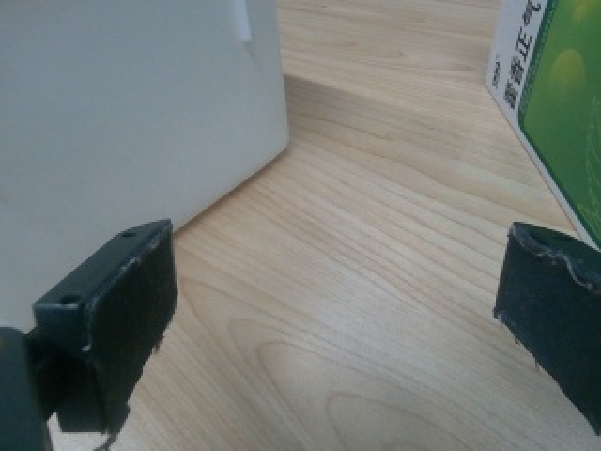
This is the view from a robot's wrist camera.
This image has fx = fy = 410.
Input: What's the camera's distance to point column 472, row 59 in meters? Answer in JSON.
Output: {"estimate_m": 0.275}
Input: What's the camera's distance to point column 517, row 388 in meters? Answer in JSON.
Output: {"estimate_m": 0.123}
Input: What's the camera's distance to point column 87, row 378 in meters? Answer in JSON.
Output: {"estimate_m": 0.064}
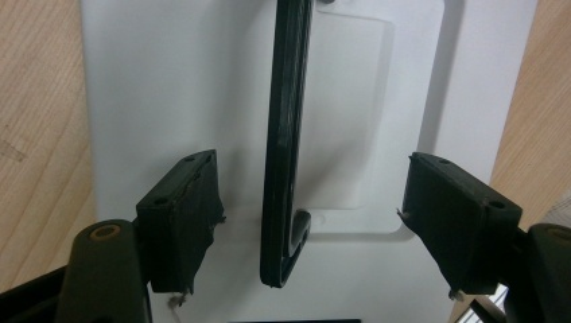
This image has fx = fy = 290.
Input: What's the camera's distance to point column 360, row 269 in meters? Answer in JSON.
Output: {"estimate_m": 0.153}
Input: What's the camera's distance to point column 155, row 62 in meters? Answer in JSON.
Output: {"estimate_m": 0.116}
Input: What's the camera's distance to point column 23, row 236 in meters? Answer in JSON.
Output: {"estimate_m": 0.144}
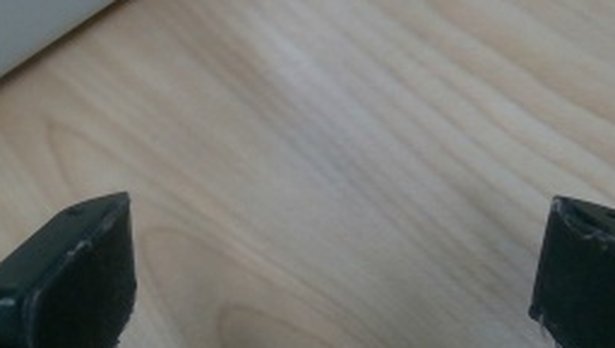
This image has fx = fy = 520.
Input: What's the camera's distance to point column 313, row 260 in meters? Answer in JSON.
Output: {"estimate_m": 0.132}
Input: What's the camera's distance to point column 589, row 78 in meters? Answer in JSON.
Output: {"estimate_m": 0.159}
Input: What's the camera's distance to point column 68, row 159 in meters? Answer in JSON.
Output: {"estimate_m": 0.144}
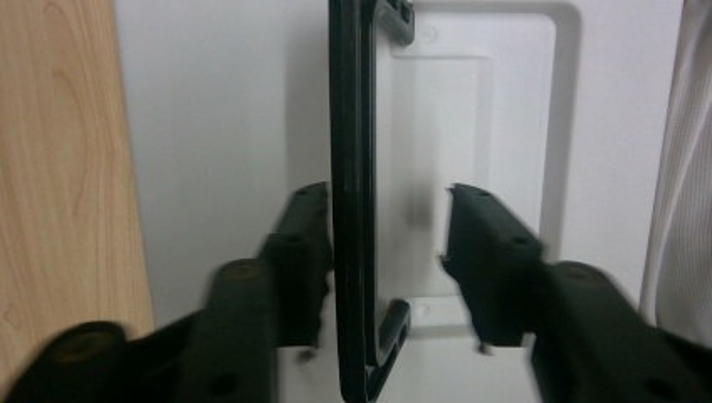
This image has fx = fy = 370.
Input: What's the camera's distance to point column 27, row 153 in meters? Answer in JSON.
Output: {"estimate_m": 0.251}
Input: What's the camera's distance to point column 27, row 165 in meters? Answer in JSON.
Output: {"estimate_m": 0.252}
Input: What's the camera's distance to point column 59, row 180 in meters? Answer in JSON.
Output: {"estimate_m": 0.255}
